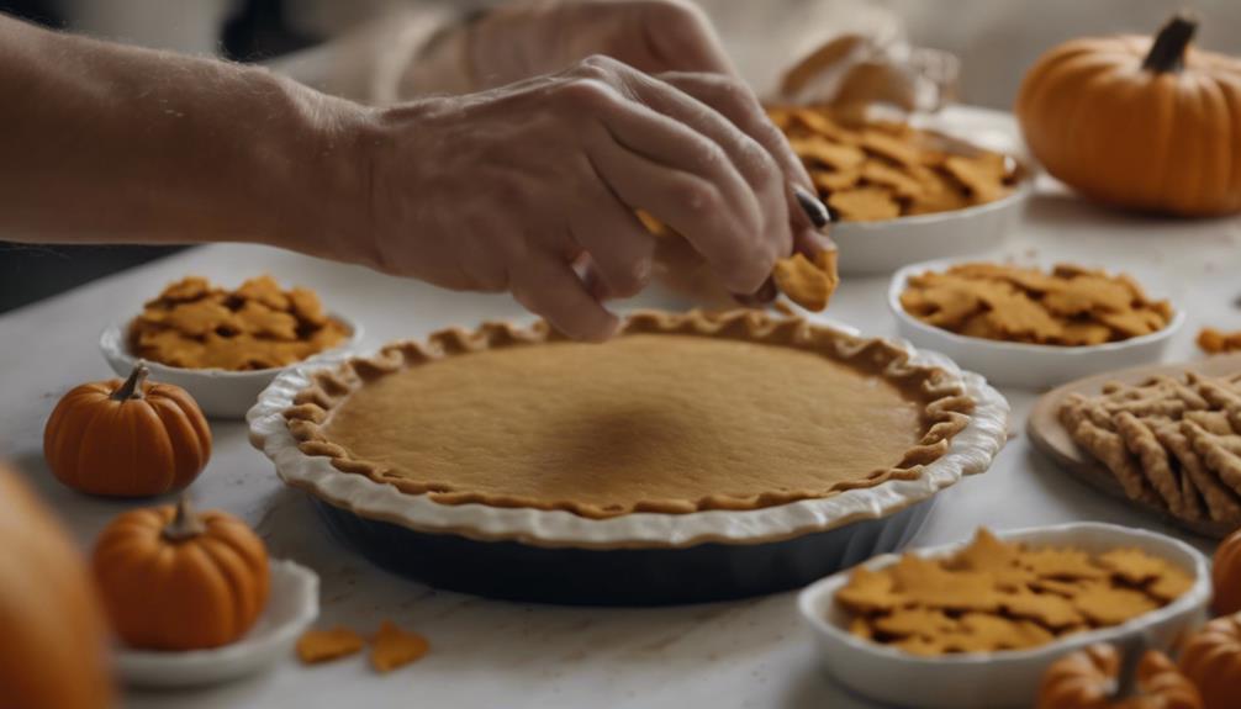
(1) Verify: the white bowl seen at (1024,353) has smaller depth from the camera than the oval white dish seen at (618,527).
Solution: Nope.
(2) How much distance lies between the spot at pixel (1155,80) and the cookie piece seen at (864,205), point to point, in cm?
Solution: Approximately 21.9 cm.
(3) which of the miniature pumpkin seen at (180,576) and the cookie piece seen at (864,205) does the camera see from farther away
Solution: The cookie piece sits farther back.
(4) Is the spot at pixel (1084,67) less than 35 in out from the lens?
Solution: Nope.
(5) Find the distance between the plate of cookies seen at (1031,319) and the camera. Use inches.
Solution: Estimated at 44.6 in.
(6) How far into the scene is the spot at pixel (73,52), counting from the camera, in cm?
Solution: It's about 99.2 cm away.
